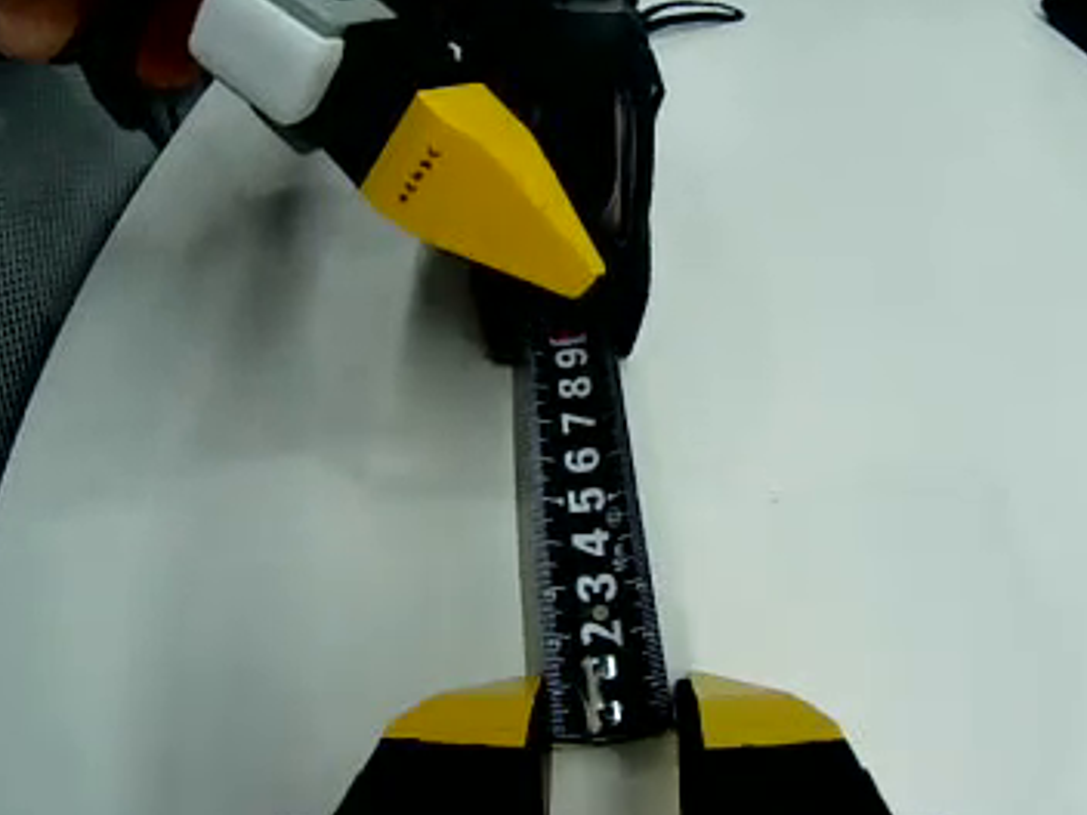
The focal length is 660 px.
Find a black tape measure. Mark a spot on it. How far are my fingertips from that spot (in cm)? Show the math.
Where the fingertips would meet: pixel (610, 671), depth ~ 12.5 cm
Black tape measure: pixel (591, 600), depth ~ 12.2 cm
Forward = object depth - fingertip depth = 12.2 - 12.5 = -0.3 cm
Right of the fingertips ~ -0.4 cm
Down from the fingertips ~ -1.7 cm
Distance = sqrt(forward**2 + right**2 + down**2) = sqrt((-0.3)**2 + (-0.4)**2 + (-1.7)**2) = 1.8 cm
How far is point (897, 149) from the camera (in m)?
0.237
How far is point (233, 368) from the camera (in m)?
0.176
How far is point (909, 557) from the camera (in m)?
0.139
